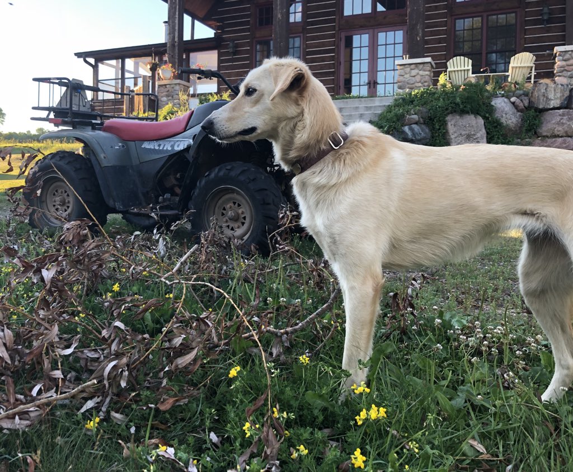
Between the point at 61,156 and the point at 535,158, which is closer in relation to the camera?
the point at 535,158

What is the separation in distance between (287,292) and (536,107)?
353 inches

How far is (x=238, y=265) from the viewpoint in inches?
140

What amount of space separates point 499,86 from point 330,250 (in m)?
9.99

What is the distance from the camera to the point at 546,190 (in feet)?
7.52

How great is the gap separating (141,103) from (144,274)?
1583 centimetres

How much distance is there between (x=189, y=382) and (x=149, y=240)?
91.8 inches

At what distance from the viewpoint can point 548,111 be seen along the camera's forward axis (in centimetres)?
1009

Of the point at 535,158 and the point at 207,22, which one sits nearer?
the point at 535,158

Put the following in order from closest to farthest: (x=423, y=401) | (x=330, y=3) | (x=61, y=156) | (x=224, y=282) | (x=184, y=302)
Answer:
(x=423, y=401) < (x=184, y=302) < (x=224, y=282) < (x=61, y=156) < (x=330, y=3)

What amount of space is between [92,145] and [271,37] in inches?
516

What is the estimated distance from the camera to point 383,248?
7.95 ft

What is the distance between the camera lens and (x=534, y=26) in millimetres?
14203

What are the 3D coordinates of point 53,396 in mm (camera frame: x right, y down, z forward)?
(-912, 630, 1917)

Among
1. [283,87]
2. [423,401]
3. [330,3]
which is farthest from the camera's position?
[330,3]

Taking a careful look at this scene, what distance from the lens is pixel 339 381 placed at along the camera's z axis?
2.27 metres

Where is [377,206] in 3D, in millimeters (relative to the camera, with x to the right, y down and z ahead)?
(448, -148, 2414)

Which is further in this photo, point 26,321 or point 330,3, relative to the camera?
point 330,3

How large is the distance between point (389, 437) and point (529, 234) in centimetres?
133

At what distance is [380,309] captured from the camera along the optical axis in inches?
133

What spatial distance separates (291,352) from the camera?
8.93ft

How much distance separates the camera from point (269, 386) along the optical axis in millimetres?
1882

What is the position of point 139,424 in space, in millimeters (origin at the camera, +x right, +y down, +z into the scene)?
(-615, 788, 2043)
